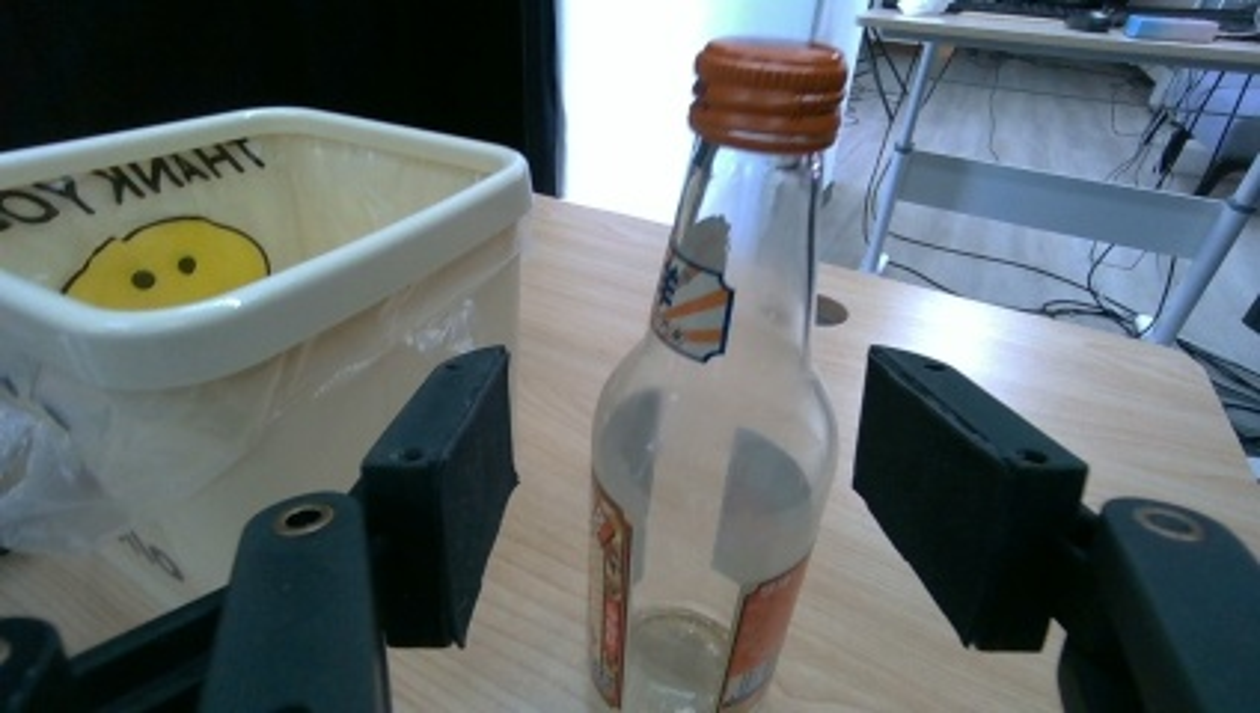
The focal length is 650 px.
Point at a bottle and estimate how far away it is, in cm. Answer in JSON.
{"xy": [714, 423], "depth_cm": 13.9}
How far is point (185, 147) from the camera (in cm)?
26.9
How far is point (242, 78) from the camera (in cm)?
130.3
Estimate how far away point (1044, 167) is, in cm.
266.4
